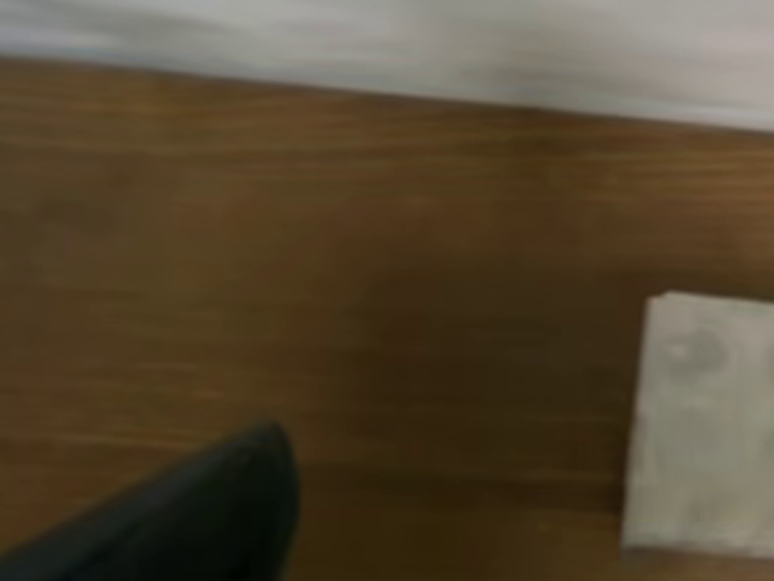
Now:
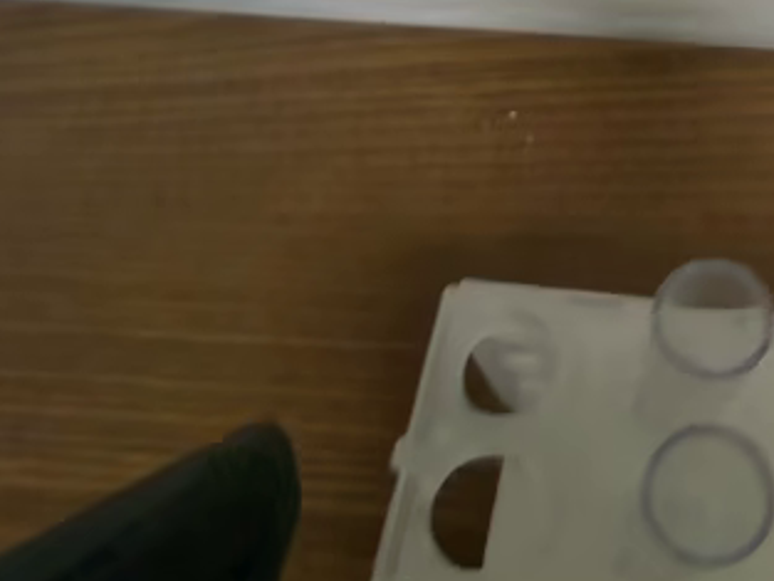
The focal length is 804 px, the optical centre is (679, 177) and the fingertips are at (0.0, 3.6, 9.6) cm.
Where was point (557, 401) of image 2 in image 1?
[731, 373]
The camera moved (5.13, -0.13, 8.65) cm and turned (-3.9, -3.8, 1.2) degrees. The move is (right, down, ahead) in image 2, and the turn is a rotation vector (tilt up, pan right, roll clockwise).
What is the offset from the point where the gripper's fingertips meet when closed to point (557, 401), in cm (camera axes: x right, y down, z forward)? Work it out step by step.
Match in image 1: (731, 373)
Lens distortion: small
Corrected for the turn = (731, 373) rotated by (3.9, 3.8, -1.2) degrees = (787, 315)
Shift in x = 787 − 557 = 230 px
Pixels from centre = 787 − 679 = 108 px
Depth = (focal length × move right − pixels from centre × move ahead) / shift = (804 × 5.13 − 108 × 8.65) / 230 = (4124.52 − 934.2) / 230 = 3190.32 / 230 = 13.9 cm
Right of the camera = (x − centre x) × depth / focal length = (557 − 679) × 13.9 / 804 = -2.1 cm
Down from the camera = (y − centre y) × depth / focal length = (401 − 177) × 13.9 / 804 = 3.9 cm
Offset = (right, down, depth) − fingertips = (-2.1, 3.9, 13.9) − (0.0, 3.6, 9.6) = (-2.1, 0.3, 4.3) cm
If I closed now, would that point be between the fingertips? no
